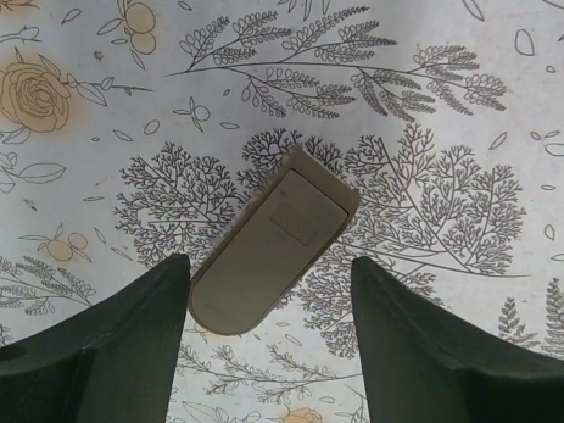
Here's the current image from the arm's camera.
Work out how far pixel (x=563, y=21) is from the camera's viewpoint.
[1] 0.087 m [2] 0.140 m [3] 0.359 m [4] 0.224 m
[2] 0.140 m

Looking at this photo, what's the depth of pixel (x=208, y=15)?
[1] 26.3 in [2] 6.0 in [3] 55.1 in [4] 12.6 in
[2] 6.0 in

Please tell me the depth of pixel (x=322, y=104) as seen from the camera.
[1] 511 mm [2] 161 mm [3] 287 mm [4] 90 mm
[2] 161 mm

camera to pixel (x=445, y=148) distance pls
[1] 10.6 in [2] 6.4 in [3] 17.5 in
[2] 6.4 in

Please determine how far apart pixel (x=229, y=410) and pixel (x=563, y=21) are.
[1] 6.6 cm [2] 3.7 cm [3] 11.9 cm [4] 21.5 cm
[4] 21.5 cm

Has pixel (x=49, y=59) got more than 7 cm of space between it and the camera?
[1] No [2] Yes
[2] Yes

